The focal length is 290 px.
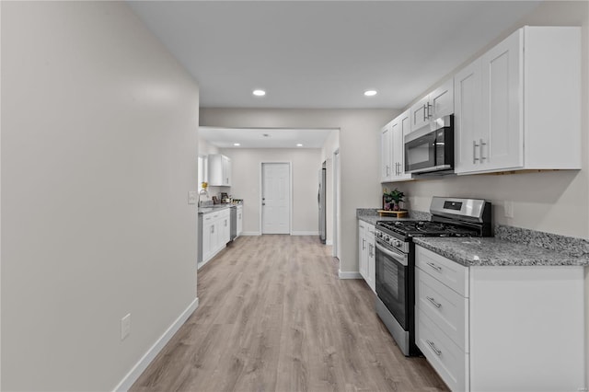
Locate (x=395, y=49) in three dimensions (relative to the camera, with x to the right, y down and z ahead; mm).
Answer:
(852, -1241, 2451)

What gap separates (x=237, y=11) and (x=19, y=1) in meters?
1.16

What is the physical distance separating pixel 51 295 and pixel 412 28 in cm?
271

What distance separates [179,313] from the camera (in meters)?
2.73

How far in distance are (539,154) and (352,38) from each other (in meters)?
1.51

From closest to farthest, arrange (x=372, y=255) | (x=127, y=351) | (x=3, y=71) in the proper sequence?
(x=3, y=71) < (x=127, y=351) < (x=372, y=255)

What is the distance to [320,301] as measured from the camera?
131 inches

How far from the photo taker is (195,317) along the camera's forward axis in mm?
2934

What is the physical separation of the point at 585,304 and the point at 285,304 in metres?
2.46

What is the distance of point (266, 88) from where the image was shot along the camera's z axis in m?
3.32

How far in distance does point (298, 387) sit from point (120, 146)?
1.91 m

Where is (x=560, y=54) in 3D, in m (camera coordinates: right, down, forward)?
(1.48, -0.79, 1.62)

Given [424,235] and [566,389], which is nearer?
[566,389]

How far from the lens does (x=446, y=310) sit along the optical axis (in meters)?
1.75

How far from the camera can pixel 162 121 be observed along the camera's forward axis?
7.59 ft

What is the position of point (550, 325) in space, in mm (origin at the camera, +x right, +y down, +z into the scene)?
(1370, 691, 1549)

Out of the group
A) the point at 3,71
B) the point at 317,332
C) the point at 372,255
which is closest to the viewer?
the point at 3,71

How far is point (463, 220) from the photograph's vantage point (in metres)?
2.52

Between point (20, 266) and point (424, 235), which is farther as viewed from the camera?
point (424, 235)

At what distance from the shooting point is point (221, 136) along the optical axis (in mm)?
6355

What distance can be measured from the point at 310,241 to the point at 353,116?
377cm

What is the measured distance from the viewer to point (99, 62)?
5.19 feet

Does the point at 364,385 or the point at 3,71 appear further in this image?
the point at 364,385
